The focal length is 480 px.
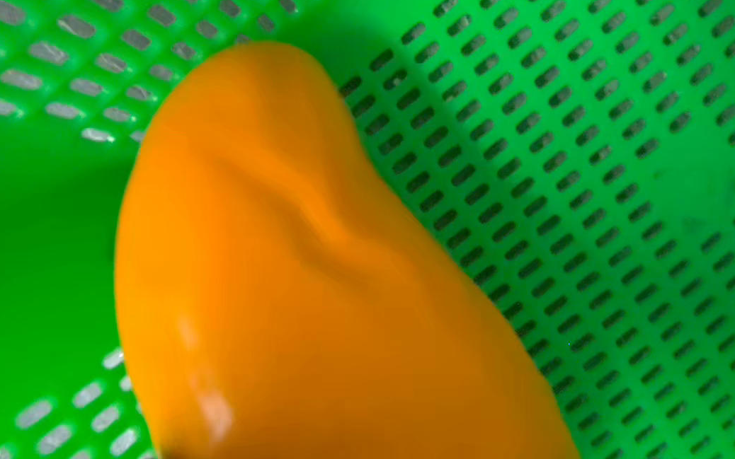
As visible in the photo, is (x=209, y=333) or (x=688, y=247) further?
(x=688, y=247)

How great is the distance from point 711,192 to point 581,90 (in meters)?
0.050

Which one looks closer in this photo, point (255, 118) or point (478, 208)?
point (255, 118)

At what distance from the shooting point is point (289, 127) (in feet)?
0.353

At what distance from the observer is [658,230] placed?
0.141m

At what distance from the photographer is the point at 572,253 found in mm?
144

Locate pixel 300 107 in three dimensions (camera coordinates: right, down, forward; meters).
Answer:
(-0.015, -0.026, 0.110)

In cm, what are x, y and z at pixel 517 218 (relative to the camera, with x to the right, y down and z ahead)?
(4.7, -0.3, 14.4)

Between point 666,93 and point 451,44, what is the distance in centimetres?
6.7

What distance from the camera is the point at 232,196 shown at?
102mm

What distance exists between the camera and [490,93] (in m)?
0.142

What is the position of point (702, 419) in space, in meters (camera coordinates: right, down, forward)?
(0.109, 0.057, 0.146)

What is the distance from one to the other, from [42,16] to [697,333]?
19.0 cm

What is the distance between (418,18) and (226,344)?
0.329 feet

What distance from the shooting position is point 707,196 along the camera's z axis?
0.137 metres

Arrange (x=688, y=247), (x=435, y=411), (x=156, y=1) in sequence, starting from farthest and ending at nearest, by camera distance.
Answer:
(x=688, y=247) → (x=156, y=1) → (x=435, y=411)

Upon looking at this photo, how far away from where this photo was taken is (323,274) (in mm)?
99

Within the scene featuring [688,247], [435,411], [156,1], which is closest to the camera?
[435,411]

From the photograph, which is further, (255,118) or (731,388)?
(731,388)

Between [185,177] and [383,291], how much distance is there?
0.155 feet

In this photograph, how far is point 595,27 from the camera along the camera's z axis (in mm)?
135

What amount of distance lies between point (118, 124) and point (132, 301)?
0.061 m

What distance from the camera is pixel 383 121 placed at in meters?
0.148
